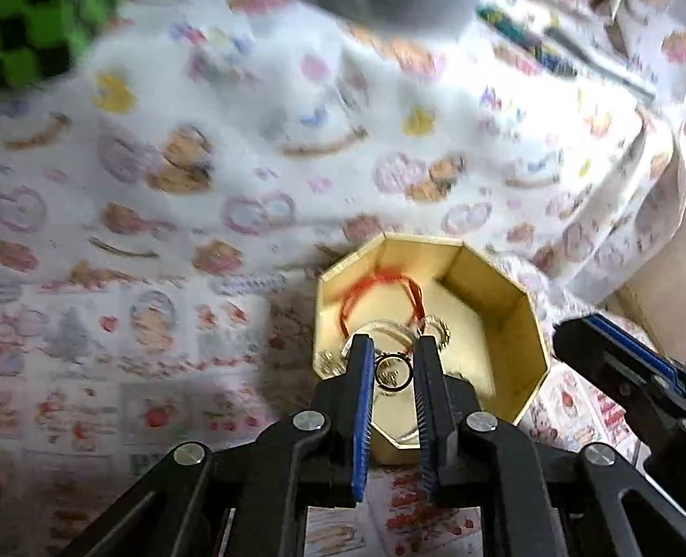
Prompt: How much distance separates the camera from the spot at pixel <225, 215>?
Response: Approximately 18.7 cm.

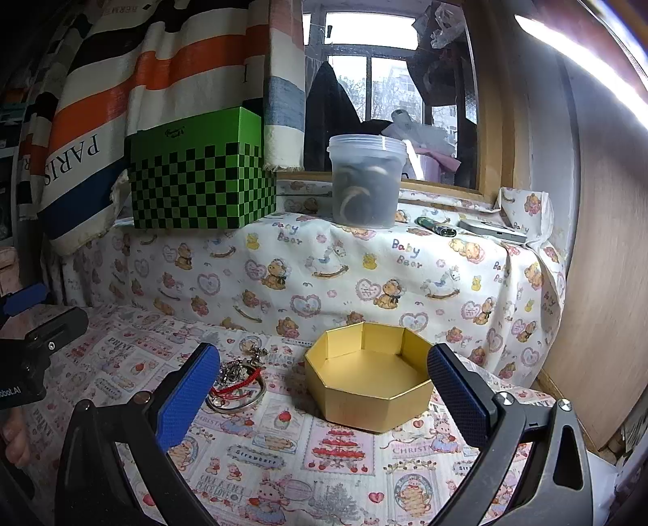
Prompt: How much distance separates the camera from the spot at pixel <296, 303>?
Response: Approximately 29.3 cm.

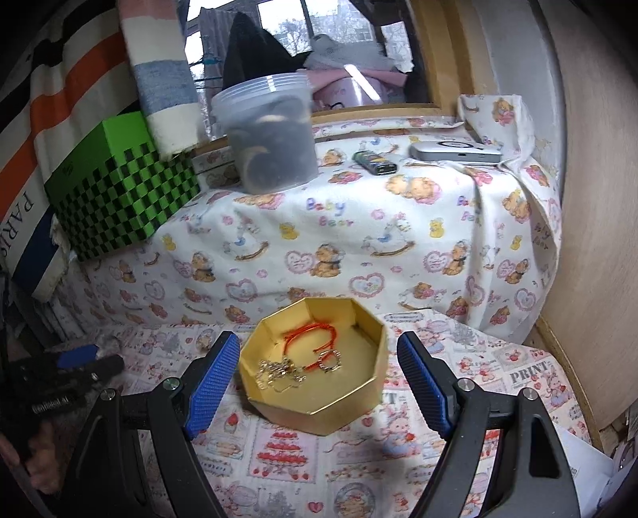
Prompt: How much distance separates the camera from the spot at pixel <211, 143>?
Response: Approximately 28.5 cm.

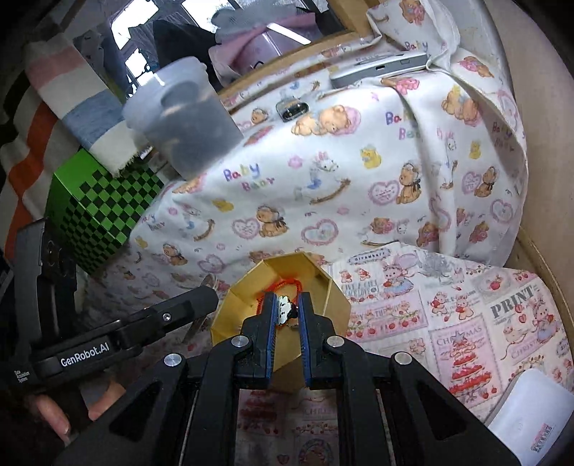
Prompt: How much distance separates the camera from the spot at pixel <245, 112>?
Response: Approximately 22.8 cm.

